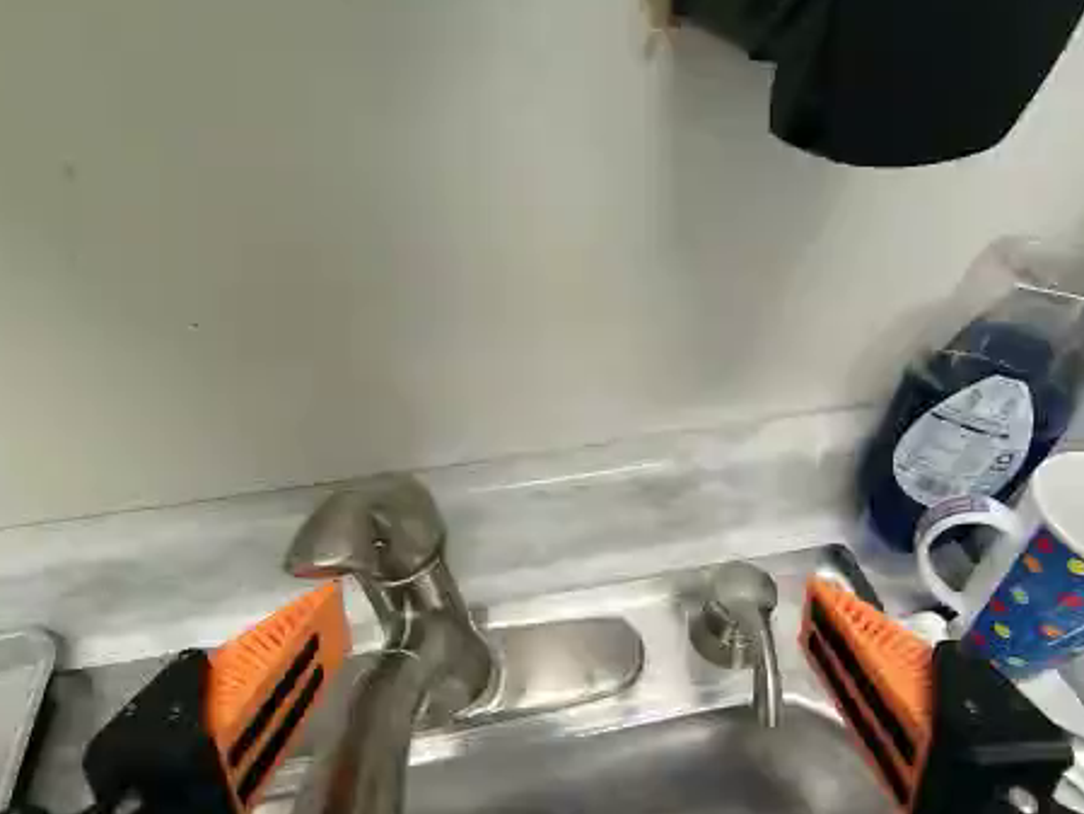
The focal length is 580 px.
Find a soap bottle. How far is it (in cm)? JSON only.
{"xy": [1032, 327], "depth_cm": 28.8}
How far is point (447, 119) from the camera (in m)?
0.240
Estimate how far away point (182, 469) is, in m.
0.349
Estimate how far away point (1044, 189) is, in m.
0.313
